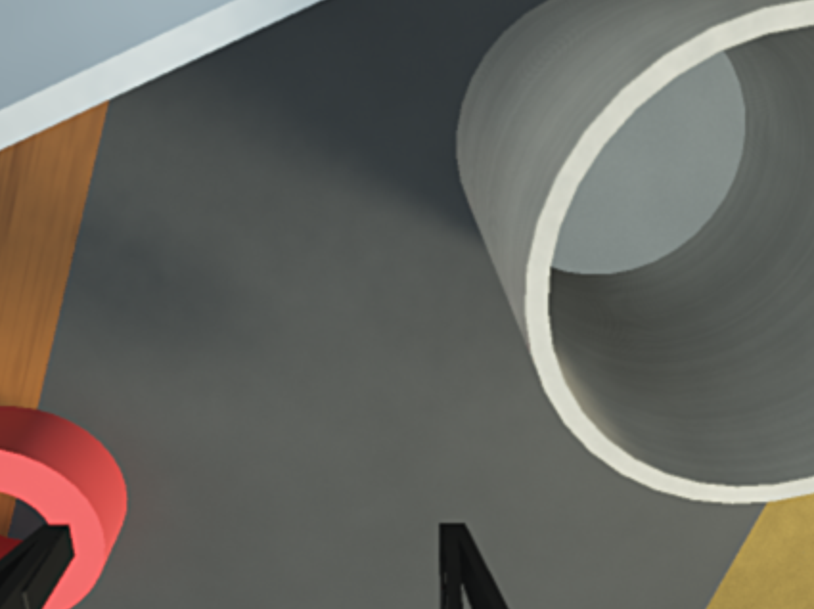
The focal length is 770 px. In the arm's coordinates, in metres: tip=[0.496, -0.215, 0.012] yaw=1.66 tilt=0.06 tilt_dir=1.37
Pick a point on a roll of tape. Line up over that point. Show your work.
Roll of tape: at (18, 466)
Where the gripper would land: (286, 394)
Gap right in the picture ~ -0.064 m
Gap up in the picture ~ -0.006 m
Picture right, in the arm's axes = (cos(yaw), sin(yaw)) = (cos(1.66), sin(1.66)) = (-0.089, 0.996)
Picture up, in the arm's axes = (-sin(yaw), cos(yaw)) = (-0.996, -0.089)
Move = gap right * picture right + gap up * picture up = -0.064 * (-0.089, 0.996) + (-0.006) * (-0.996, -0.089) = (0.012, -0.063) m
Goal = tip + move = (0.496, -0.215) + (0.012, -0.063) = (0.508, -0.278) m
Distance to move = sqrt(0.012**2 + (-0.063)**2) = 0.064 m
Lined up before the move (within 0.02 m)? 0.064 >= 0.02, so no
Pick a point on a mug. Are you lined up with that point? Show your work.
Mug: at (734, 228)
Where the gripper would land: (286, 394)
Gap right in the picture ~ 0.110 m
Gap up in the picture ~ 0.051 m
Picture right, in the arm's axes = (cos(yaw), sin(yaw)) = (cos(1.66), sin(1.66)) = (-0.089, 0.996)
Picture up, in the arm's axes = (-sin(yaw), cos(yaw)) = (-0.996, -0.089)
Move = gap right * picture right + gap up * picture up = 0.110 * (-0.089, 0.996) + 0.051 * (-0.996, -0.089) = (-0.061, 0.105) m
Goal = tip + move = (0.496, -0.215) + (-0.061, 0.105) = (0.435, -0.110) m
Distance to move = sqrt((-0.061)**2 + 0.105**2) = 0.121 m
Lined up (within 0.02 m)? 0.121 >= 0.02, so no
